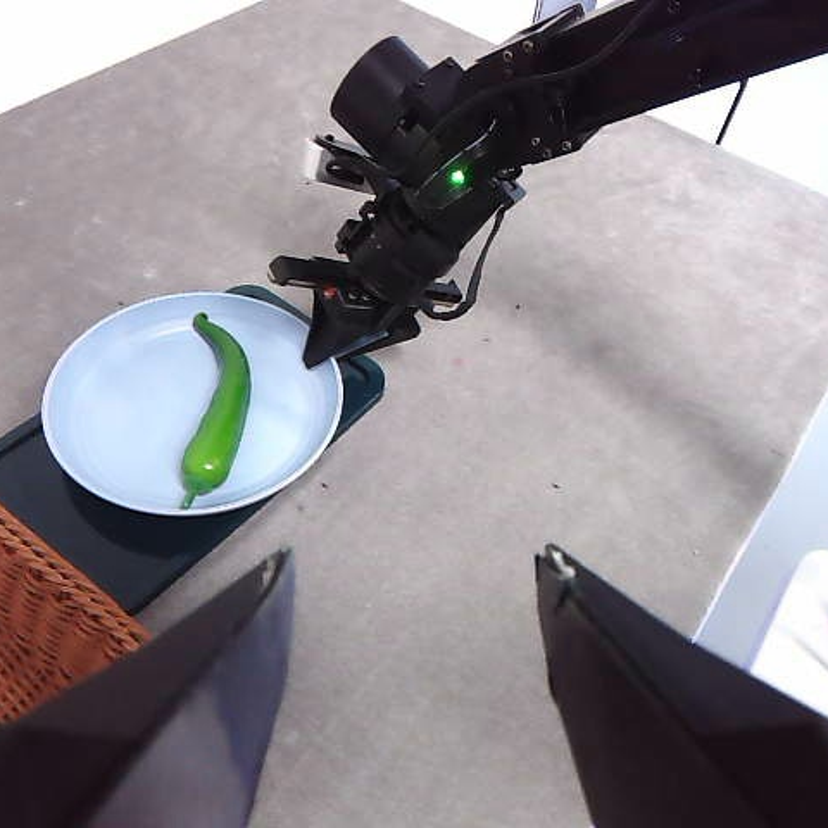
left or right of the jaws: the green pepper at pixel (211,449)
left

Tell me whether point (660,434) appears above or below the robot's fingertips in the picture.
above

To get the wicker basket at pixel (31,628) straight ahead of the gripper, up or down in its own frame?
down

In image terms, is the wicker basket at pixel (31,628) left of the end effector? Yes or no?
yes

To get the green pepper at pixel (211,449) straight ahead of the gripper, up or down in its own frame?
down

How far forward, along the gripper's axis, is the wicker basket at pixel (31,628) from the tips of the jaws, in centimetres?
25.2cm

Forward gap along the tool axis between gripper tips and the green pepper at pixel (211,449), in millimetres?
364mm

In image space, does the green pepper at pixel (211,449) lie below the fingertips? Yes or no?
no

